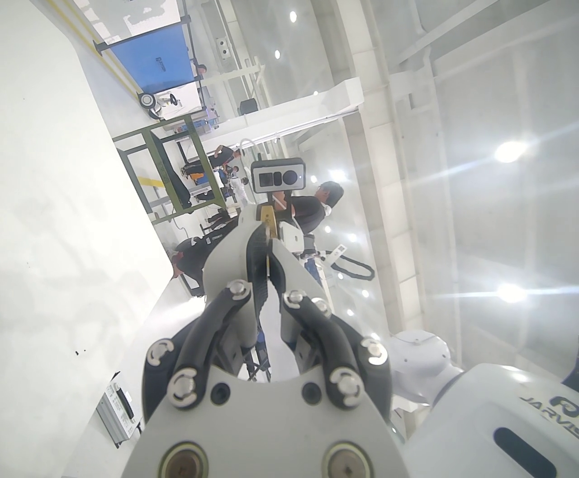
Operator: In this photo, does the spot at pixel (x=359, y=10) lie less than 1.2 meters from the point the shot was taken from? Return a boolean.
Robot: false
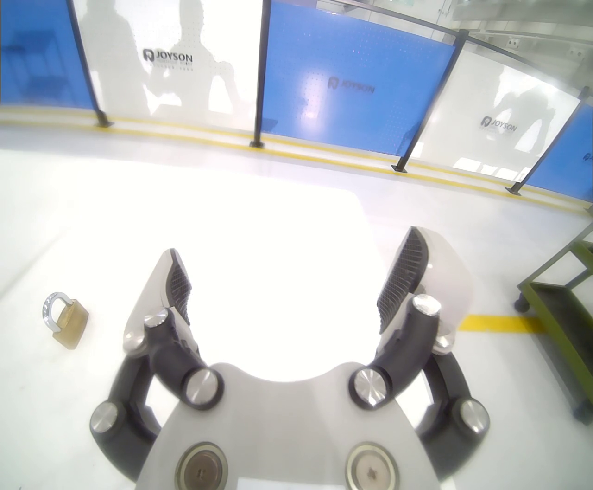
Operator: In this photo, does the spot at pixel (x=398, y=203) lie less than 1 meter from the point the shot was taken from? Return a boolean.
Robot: false
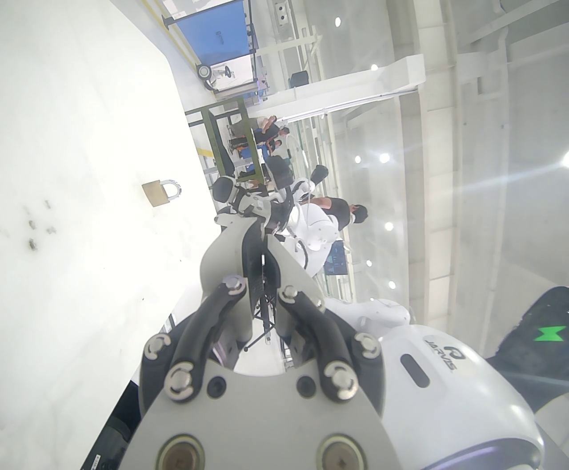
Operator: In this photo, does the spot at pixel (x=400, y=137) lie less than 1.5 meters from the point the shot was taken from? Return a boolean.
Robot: false
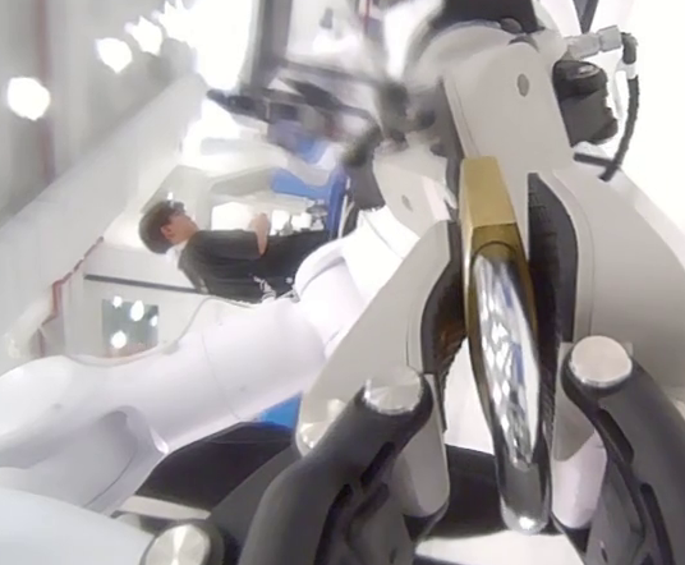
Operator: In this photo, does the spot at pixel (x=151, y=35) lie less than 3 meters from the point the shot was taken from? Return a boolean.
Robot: false
